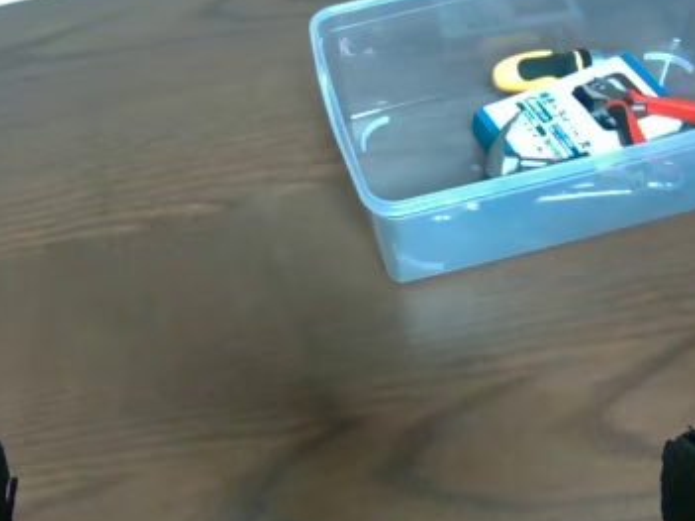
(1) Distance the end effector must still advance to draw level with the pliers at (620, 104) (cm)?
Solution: 37.8 cm.
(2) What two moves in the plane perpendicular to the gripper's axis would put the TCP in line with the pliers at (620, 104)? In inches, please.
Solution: Right: 7.6 in, down: 1.7 in.
